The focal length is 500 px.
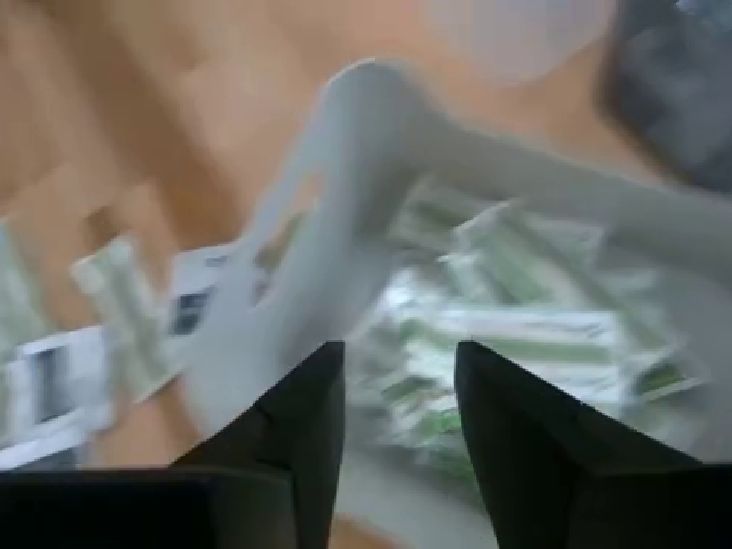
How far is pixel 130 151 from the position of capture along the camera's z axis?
0.282 meters

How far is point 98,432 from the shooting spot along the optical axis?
0.242m

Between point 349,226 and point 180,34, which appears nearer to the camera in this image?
point 349,226

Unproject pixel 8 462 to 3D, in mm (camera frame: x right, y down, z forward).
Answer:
(-183, 96, 245)

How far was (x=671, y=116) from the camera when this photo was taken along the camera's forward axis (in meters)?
0.216

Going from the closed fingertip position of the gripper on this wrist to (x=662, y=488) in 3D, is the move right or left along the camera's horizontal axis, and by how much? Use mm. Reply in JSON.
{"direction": "right", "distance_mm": 17}

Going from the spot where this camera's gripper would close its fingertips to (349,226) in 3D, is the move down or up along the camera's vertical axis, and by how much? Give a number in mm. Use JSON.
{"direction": "up", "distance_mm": 40}

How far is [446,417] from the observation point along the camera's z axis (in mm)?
177

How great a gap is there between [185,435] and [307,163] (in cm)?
14.7

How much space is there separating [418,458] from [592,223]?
0.395 feet

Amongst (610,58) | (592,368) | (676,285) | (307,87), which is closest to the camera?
(592,368)

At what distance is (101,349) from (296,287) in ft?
0.401

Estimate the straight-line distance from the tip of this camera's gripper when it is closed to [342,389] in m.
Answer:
0.022

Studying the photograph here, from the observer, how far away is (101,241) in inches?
10.65

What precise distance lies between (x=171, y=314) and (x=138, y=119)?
0.403 feet

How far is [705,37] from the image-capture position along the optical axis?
0.737 ft

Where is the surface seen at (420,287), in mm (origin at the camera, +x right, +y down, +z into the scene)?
(20, 5, 184)

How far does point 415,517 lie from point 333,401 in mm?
137

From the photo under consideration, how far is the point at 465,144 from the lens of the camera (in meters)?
0.193

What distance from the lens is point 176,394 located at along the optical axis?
0.240 m

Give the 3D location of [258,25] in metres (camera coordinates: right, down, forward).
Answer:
(-0.063, -0.147, 0.287)

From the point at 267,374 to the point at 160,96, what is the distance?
0.180m

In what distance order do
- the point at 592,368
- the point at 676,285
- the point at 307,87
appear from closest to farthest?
the point at 592,368, the point at 676,285, the point at 307,87

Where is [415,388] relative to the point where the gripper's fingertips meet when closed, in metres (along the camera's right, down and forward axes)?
(0.009, 0.022, 0.069)

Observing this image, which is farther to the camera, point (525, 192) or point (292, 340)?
point (292, 340)

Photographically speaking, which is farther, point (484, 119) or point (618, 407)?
point (484, 119)

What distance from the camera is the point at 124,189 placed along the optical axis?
27.6 cm
